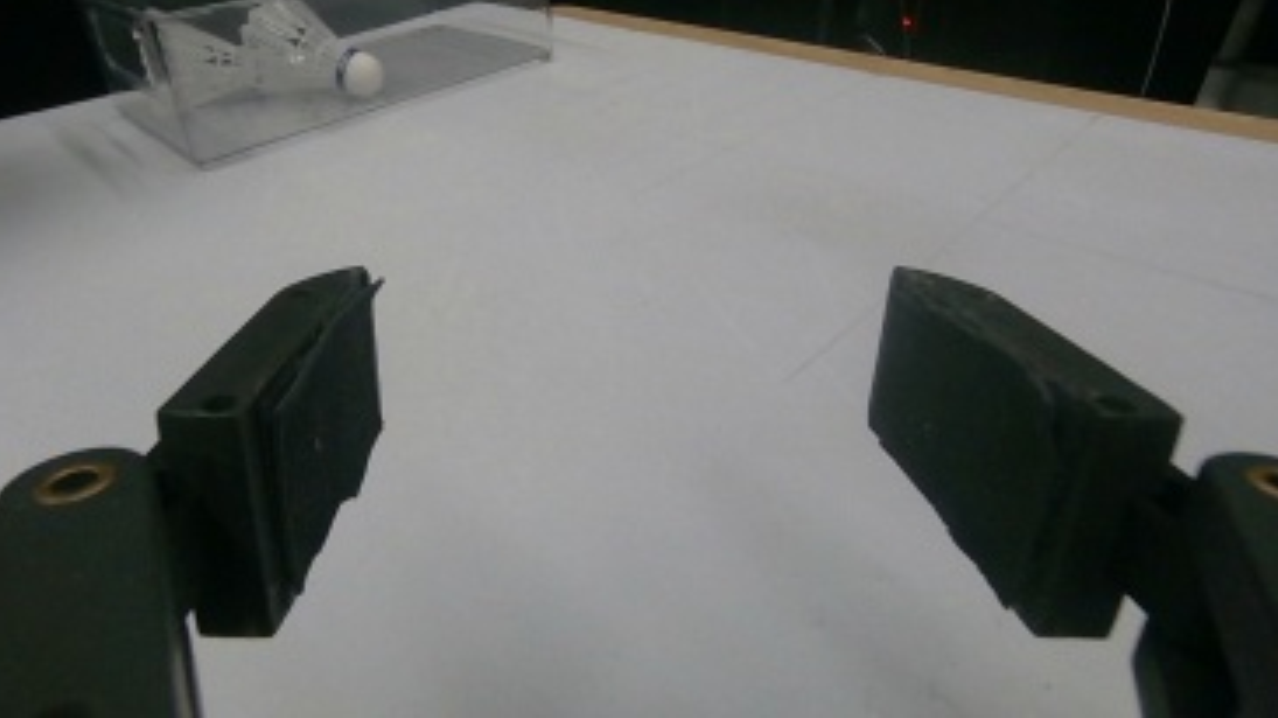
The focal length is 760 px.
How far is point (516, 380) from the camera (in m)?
0.233
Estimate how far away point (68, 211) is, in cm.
35.7
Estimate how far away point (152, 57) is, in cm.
37.7
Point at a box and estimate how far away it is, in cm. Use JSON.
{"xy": [449, 22], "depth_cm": 45.2}
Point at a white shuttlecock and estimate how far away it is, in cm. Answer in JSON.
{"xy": [302, 57], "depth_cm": 40.3}
